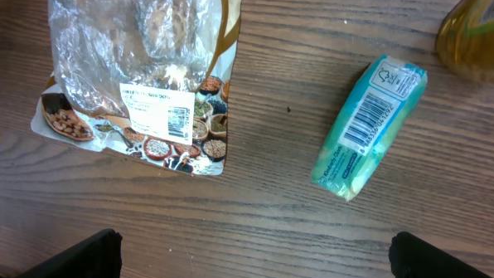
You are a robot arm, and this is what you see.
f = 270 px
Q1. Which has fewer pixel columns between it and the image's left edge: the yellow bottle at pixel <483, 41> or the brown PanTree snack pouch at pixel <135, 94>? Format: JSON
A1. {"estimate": "the brown PanTree snack pouch"}

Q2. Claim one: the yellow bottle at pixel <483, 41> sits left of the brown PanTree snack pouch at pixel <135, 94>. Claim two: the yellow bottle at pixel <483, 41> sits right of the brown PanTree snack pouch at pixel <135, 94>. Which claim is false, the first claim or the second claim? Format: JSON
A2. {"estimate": "the first claim"}

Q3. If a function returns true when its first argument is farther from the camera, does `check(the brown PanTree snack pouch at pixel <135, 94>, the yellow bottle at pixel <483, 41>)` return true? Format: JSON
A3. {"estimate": "yes"}

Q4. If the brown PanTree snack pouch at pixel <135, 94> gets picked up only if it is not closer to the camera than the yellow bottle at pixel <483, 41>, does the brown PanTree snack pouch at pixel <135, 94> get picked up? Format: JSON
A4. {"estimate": "yes"}

